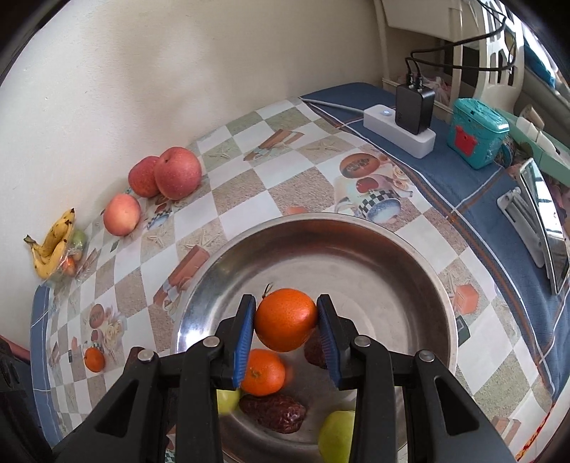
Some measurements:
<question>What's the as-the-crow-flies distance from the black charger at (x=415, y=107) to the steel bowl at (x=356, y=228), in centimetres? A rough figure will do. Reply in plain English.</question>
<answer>Measured in 3D, the distance from the black charger at (x=415, y=107) to the steel bowl at (x=356, y=228) is 19 centimetres.</answer>
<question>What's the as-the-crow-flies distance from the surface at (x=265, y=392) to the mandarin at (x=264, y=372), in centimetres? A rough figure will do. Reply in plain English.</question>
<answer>Measured in 3D, the distance from the surface at (x=265, y=392) to the mandarin at (x=264, y=372) is 2 centimetres.</answer>
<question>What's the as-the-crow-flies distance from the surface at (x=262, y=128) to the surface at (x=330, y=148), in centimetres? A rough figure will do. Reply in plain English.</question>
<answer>Measured in 3D, the distance from the surface at (x=262, y=128) to the surface at (x=330, y=148) is 15 centimetres.</answer>
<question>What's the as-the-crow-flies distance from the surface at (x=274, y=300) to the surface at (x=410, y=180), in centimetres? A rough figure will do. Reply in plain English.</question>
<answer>Measured in 3D, the distance from the surface at (x=274, y=300) to the surface at (x=410, y=180) is 21 centimetres.</answer>
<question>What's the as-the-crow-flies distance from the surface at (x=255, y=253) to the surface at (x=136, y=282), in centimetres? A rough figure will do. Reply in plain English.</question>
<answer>Measured in 3D, the distance from the surface at (x=255, y=253) to the surface at (x=136, y=282) is 18 centimetres.</answer>
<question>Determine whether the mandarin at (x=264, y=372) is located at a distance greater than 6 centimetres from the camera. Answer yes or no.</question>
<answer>Yes.</answer>
